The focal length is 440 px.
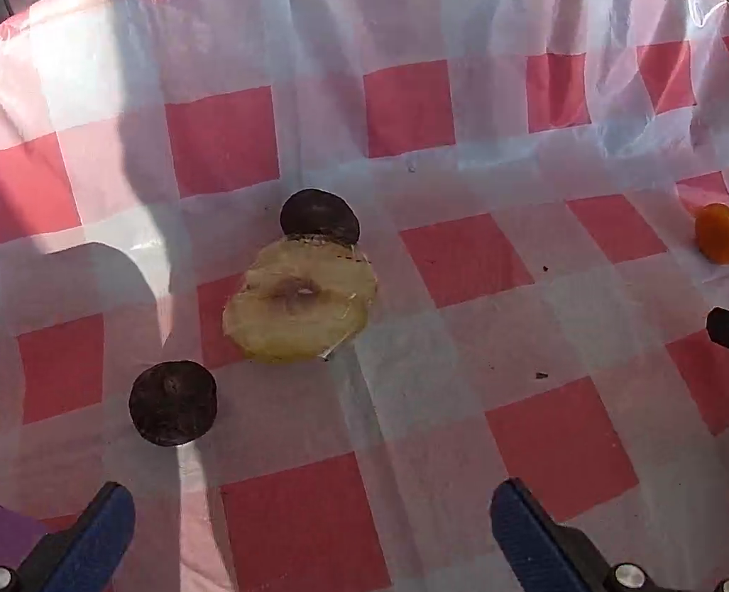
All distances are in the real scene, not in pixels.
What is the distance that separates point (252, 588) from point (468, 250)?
0.19 meters

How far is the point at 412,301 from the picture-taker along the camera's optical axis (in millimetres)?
209

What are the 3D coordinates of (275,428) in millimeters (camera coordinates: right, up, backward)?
(-37, -54, -172)

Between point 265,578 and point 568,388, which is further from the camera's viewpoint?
point 568,388

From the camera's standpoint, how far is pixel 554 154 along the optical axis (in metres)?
0.27

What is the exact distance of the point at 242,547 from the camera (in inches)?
5.54

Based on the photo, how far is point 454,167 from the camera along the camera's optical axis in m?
0.26

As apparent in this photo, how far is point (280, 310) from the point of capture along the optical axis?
6.87 inches

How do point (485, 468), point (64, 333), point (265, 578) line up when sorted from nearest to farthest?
point (265, 578) → point (485, 468) → point (64, 333)

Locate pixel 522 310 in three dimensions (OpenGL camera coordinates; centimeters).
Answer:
(7.7, -0.5, -20.4)

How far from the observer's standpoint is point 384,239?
9.27 inches

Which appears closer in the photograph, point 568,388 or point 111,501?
point 111,501

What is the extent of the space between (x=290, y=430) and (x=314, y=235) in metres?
0.09

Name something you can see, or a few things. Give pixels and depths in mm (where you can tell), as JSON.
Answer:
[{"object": "checked tablecloth", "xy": [302, 537], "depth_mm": 144}, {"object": "small orange", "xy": [721, 233]}, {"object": "yellow-green fruit", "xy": [300, 306], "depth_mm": 175}]

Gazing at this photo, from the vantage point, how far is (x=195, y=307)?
0.703 ft

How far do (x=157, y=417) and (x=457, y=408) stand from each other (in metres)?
0.12

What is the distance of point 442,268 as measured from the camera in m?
0.22

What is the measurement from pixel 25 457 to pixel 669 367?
13.03 inches
